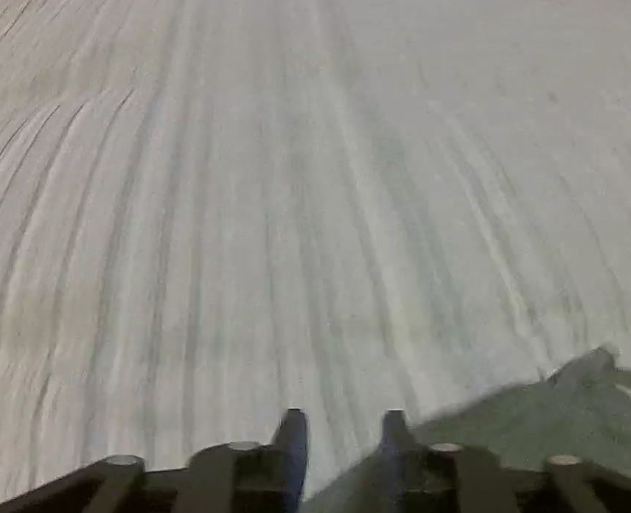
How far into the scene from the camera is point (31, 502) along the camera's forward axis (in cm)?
7.5

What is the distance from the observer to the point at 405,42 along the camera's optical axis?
0.307 m

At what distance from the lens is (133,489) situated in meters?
0.084

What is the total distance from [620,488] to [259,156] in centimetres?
18.1

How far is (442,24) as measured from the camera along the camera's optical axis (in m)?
0.330

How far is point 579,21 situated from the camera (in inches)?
14.77

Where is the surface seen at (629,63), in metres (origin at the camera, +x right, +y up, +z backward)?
(0.219, 0.141, -0.326)

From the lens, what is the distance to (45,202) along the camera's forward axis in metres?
0.195

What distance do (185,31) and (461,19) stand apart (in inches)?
7.14

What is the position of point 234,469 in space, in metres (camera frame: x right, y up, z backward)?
(-0.015, -0.038, -0.093)

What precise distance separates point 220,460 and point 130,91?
0.693 ft

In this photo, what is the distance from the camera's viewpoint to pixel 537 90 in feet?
0.923

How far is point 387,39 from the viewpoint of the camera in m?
0.308

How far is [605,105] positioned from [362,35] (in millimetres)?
149

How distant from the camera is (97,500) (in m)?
0.077

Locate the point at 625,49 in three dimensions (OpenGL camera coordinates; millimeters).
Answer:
(228, 160, -345)
